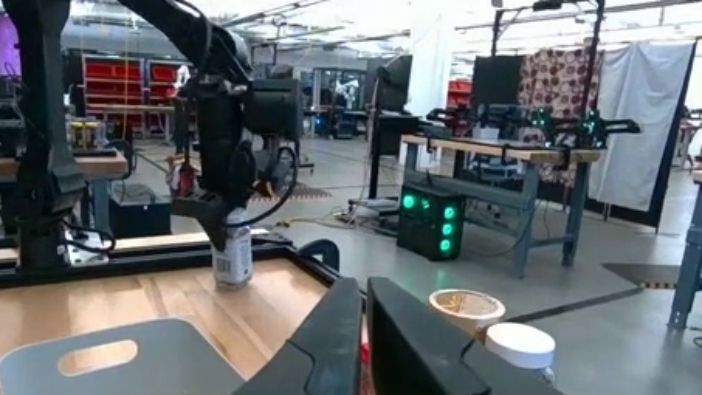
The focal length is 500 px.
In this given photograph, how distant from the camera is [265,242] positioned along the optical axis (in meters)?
0.88

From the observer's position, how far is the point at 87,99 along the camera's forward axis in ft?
14.99

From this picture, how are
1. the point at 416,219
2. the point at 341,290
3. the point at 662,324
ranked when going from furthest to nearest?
the point at 416,219, the point at 662,324, the point at 341,290

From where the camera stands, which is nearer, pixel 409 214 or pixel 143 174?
pixel 409 214

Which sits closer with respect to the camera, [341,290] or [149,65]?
[341,290]

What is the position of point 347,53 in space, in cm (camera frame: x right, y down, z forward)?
(-5.4, -174.0, 621.8)

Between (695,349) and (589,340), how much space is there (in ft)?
1.71

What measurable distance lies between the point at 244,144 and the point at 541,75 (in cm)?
394.7

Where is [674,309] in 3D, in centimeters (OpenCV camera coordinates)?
(184.0, 64.1, 300.2)

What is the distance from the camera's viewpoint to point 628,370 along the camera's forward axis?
2450 millimetres

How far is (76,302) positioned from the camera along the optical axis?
0.60m

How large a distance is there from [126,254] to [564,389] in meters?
2.08

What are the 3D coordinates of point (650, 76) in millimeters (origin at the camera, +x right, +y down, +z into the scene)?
(2768, -1118, 4983)

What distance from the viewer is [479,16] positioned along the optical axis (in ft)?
19.38

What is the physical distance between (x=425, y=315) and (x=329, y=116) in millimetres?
6229

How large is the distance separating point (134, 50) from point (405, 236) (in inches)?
119.53

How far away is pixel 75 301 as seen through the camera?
0.61m

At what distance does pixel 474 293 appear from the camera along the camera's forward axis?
415mm

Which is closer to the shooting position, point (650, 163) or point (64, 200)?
point (64, 200)

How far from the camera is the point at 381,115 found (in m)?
4.68

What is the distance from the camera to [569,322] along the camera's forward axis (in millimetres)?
2964

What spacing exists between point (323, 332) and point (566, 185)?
4.38m

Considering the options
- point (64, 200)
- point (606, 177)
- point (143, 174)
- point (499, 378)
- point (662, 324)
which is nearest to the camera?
point (499, 378)
